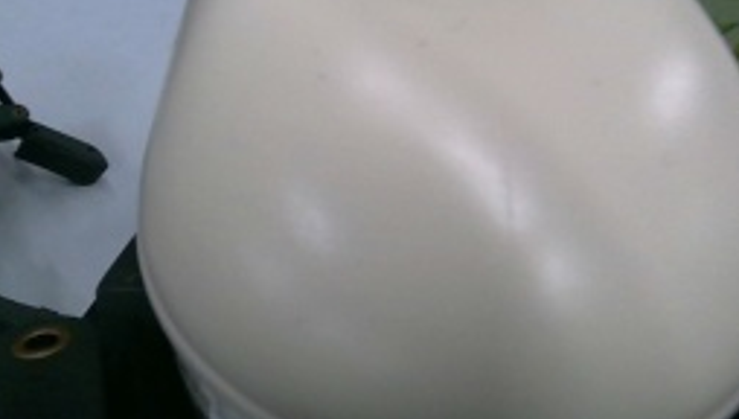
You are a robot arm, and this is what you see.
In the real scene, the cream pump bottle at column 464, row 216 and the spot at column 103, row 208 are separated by 12 in, point to point.
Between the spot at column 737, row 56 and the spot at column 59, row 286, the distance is 12 in.
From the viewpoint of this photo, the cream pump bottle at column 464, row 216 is 2 in away.
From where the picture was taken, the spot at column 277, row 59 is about 2 in away.
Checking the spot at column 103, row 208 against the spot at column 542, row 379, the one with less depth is the spot at column 542, row 379.
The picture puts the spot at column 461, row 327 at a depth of 2 in.
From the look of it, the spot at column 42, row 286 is 12 in from the camera.
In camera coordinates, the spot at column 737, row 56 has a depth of 8 in.
